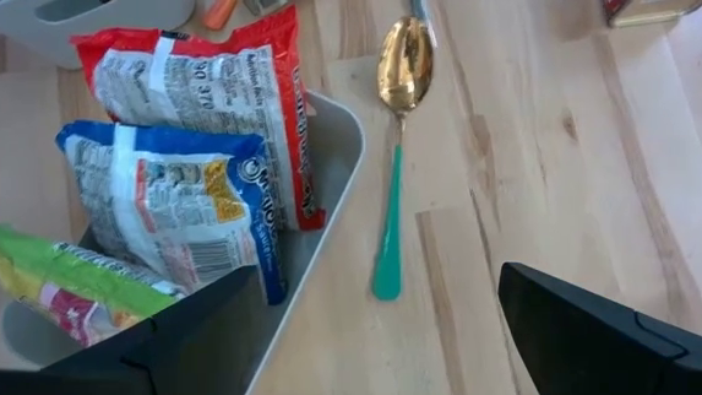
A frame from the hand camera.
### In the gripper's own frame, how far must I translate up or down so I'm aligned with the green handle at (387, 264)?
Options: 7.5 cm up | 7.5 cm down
7.5 cm down

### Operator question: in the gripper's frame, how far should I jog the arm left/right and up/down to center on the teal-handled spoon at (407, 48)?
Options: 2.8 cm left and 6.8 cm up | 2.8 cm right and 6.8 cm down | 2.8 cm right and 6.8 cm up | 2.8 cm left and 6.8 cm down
2.8 cm right and 6.8 cm up

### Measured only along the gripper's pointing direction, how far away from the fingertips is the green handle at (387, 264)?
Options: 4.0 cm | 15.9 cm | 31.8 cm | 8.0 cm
15.9 cm

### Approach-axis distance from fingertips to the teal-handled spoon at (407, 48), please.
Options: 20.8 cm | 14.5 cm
20.8 cm

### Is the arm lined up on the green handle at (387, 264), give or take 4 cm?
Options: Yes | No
No

